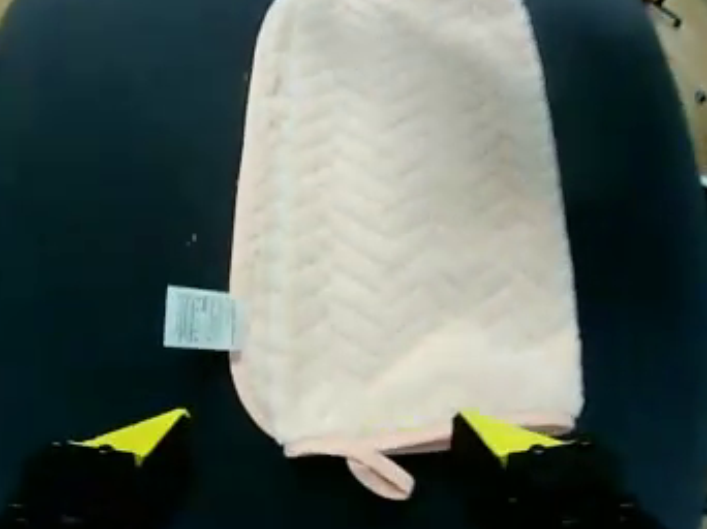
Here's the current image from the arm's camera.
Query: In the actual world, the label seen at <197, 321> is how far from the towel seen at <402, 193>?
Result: Best guess: 13.2 cm.
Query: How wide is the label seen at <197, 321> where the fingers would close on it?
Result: Around 3.7 cm, I'd say.
